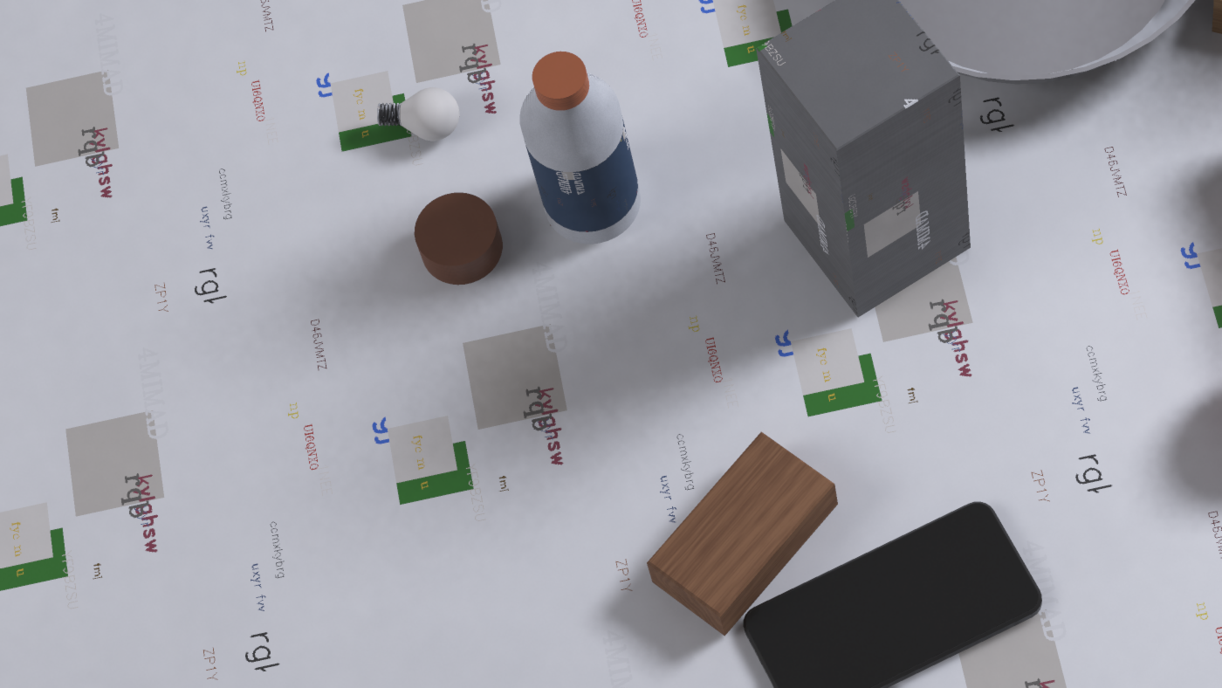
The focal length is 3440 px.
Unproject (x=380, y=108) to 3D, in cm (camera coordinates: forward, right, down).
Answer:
(202.9, -13.6, -13.9)

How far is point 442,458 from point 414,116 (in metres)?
0.21

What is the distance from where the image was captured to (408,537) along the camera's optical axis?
1.93m

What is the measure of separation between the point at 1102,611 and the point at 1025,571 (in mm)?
47

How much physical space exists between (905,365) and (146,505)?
0.44 m

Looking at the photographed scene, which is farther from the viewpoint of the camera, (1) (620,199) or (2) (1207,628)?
(1) (620,199)

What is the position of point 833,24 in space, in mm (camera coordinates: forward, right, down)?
(1814, 117, -168)

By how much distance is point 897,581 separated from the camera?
1870mm

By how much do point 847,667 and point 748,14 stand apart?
1.387ft

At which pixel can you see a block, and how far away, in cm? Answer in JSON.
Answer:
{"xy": [743, 533], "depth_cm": 186.9}

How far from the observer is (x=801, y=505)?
6.142 feet

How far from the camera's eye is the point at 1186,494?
188.0 centimetres

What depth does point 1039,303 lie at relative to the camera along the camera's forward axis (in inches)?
76.47

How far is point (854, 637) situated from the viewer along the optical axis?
185.8 centimetres

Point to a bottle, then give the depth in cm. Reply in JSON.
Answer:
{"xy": [579, 151], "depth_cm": 190.3}

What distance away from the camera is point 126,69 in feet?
6.85

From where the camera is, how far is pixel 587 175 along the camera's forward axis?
6.309ft
